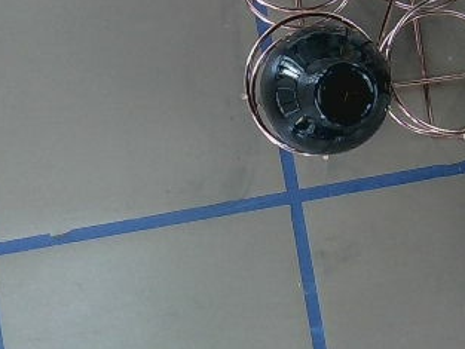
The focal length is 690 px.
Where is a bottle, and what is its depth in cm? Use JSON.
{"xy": [324, 74], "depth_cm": 27.5}
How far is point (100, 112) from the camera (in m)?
0.53
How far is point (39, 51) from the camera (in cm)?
53.2
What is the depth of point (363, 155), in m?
0.53
